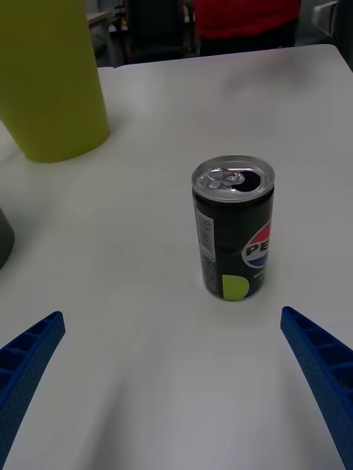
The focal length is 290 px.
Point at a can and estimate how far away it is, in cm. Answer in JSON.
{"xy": [233, 206], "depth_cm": 17.1}
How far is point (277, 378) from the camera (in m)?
0.19
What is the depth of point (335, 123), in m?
0.42
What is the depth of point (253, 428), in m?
0.17
